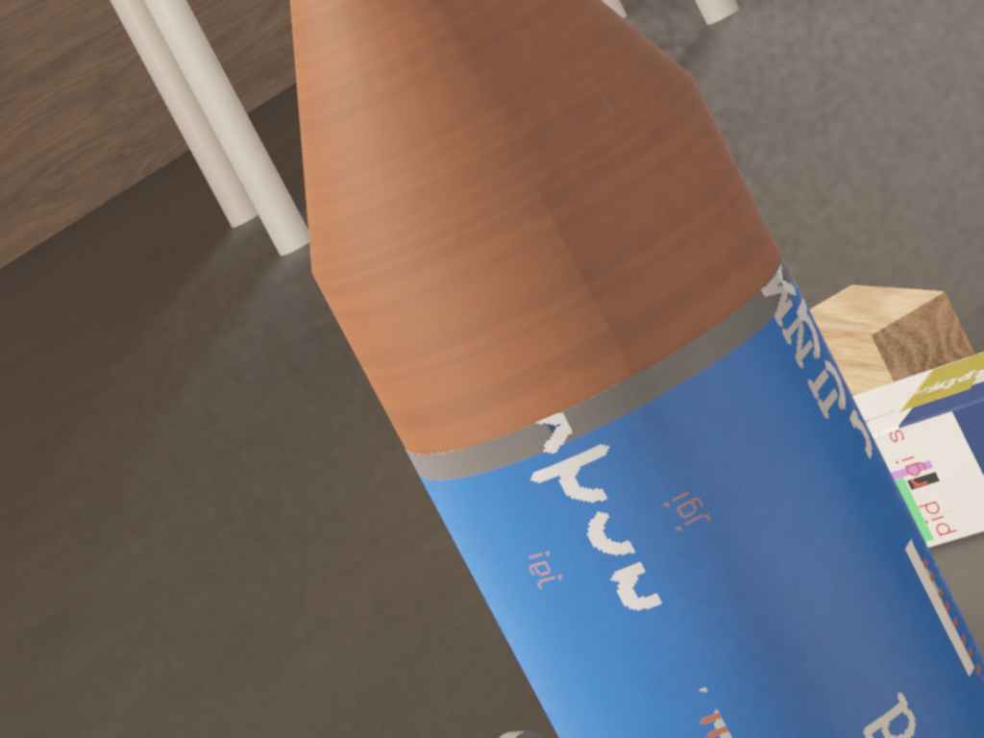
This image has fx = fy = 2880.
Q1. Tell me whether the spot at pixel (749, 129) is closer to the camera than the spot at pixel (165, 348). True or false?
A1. True

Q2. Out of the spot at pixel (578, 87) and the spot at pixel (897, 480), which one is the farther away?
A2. The spot at pixel (897, 480)

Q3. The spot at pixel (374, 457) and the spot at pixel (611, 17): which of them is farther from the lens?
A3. The spot at pixel (374, 457)

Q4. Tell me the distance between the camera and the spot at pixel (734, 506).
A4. 48.8 centimeters

